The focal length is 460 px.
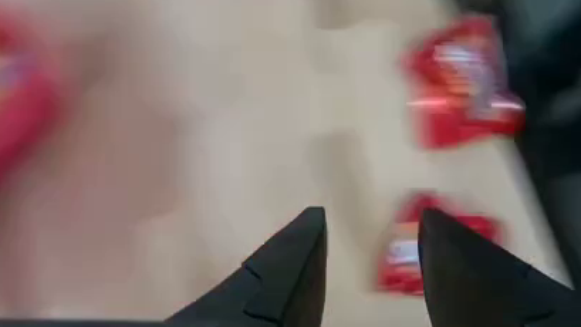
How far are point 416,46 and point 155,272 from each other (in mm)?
231

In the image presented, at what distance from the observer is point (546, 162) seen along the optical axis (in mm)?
310

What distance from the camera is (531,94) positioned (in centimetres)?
31.2

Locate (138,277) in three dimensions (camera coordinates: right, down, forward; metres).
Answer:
(-0.090, 0.069, 0.288)

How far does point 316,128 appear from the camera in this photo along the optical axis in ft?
1.014

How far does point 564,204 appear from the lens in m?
0.306

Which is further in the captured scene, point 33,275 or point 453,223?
point 33,275

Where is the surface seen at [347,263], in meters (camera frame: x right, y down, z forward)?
(0.037, 0.063, 0.292)

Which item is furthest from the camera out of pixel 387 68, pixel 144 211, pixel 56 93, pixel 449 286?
pixel 387 68

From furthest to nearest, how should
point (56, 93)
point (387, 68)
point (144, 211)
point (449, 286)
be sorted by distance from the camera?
point (387, 68), point (144, 211), point (56, 93), point (449, 286)

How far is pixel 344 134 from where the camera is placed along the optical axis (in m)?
0.309

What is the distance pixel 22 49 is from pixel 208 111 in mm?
108

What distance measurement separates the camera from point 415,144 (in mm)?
309

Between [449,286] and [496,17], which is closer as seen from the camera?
[449,286]

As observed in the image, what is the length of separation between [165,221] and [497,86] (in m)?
0.237

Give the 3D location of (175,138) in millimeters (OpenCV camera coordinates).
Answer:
(-73, -16, 305)

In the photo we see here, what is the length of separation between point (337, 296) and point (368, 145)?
10.0cm

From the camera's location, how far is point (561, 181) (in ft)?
1.007

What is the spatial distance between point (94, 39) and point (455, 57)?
0.245m

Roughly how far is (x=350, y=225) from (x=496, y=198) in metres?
0.103

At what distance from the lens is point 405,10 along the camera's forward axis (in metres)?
0.328

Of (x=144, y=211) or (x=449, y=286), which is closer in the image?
(x=449, y=286)

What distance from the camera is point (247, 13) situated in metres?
0.324
